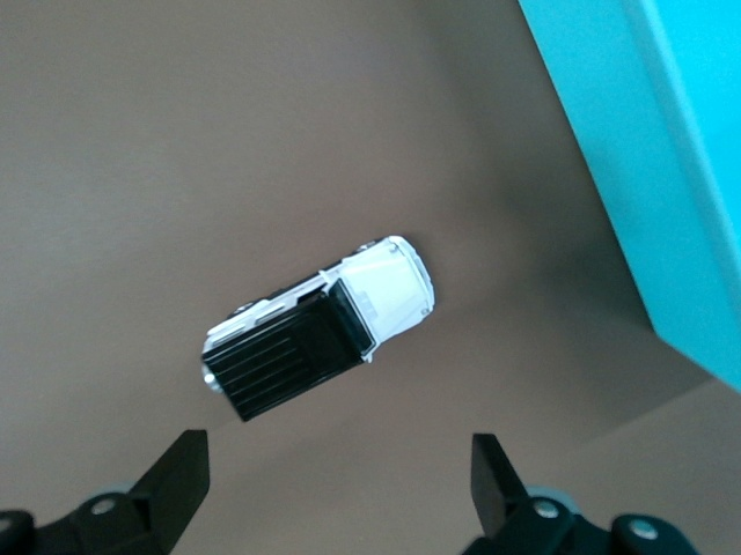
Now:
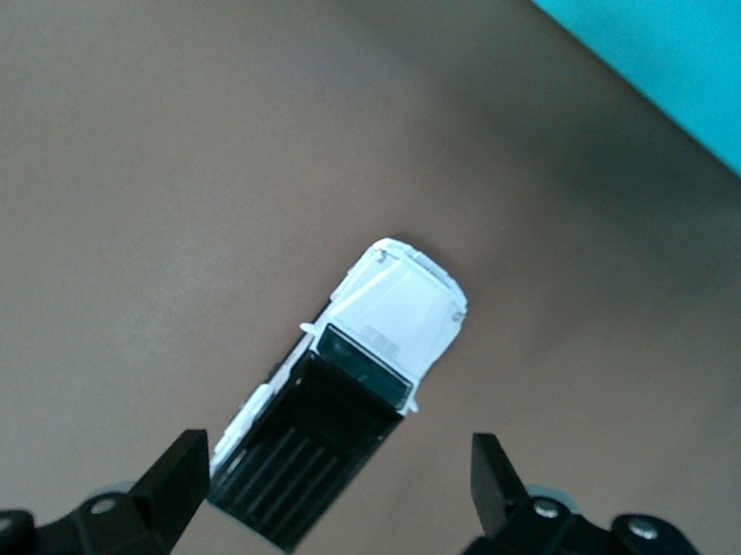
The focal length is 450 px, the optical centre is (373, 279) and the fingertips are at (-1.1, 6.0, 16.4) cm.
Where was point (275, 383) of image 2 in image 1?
[281, 303]
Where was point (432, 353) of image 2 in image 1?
[396, 328]
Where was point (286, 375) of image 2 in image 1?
[294, 301]
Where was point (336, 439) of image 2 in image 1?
[313, 357]
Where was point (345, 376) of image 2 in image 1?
[337, 318]
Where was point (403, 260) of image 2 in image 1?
[407, 258]
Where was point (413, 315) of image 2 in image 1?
[397, 297]
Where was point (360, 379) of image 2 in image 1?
[345, 325]
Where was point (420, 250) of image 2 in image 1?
[419, 255]
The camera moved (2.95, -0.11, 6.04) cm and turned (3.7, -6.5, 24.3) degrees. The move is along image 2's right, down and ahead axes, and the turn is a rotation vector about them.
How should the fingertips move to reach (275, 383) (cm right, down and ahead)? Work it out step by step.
Same point in image 1: (281, 303)
Lens distortion: small
Without the rotation = (281, 303) rotated by (-3.7, 6.5, -24.3) degrees = (355, 356)
Disparity in x = 355 − 275 = 80 px
Pixels from centre = 355 − 373 = -18 px
Depth = (focal length × move right − pixels from centre × move ahead) ÷ disparity = (450 × 2.95 − (-18) × 6.04) ÷ 80 = (1327.5 − (-108.72)) ÷ 80 = 1436.22 ÷ 80 = 18.0 cm
Right of the camera = (x − centre x) × depth ÷ focal length = (275 − 373) × 18.0 ÷ 450 = -3.9 cm
Down from the camera = (y − centre y) × depth ÷ focal length = (383 − 279) × 18.0 ÷ 450 = 4.2 cm
From the fingertips = (right, down, depth) − fingertips = (-3.9, 4.2, 18.0) − (-1.1, 6.0, 16.4) = (-2.8, -1.8, 1.6) cm
Would the fingertips close on that exact spot? no
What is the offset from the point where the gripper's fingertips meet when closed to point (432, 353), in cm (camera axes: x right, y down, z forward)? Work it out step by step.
Same point in image 1: (396, 328)
Lens distortion: small
Without the rotation = (396, 328) rotated by (-3.7, 6.5, -24.3) degrees = (471, 333)
Disparity in x = 471 − 432 = 39 px
Pixels from centre = 471 − 373 = 98 px
Depth = (focal length × move right − pixels from centre × move ahead) ÷ disparity = (450 × 2.95 − 98 × 6.04) ÷ 39 = (1327.5 − 591.92) ÷ 39 = 735.58 ÷ 39 = 18.9 cm
Right of the camera = (x − centre x) × depth ÷ focal length = (432 − 373) × 18.9 ÷ 450 = 2.5 cm
Down from the camera = (y − centre y) × depth ÷ focal length = (353 − 279) × 18.9 ÷ 450 = 3.1 cm
From the fingertips = (right, down, depth) − fingertips = (2.5, 3.1, 18.9) − (-1.1, 6.0, 16.4) = (3.6, -2.9, 2.5) cm
Would the fingertips close on that exact spot? no
